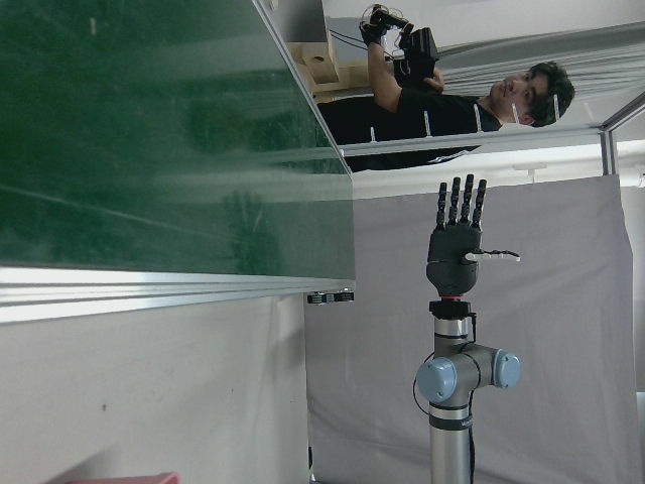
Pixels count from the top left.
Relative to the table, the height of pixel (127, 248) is zero millimetres.
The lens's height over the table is one hundred twenty-three millimetres.
